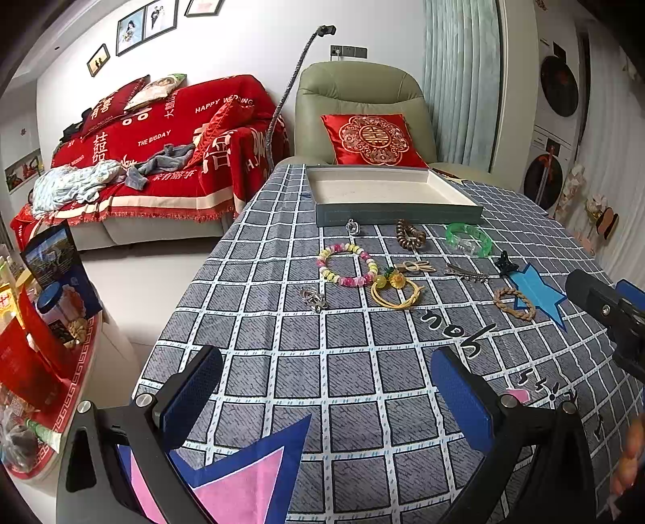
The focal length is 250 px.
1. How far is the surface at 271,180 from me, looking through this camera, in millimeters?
The depth is 504 mm.
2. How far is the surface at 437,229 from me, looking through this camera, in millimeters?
The depth is 354 mm.
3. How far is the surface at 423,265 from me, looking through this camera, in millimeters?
The depth is 278 mm.
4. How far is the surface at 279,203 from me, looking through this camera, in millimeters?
The depth is 419 mm.
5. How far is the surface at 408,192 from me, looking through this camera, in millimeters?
The depth is 466 mm.
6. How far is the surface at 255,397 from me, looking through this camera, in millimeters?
The depth is 160 mm.
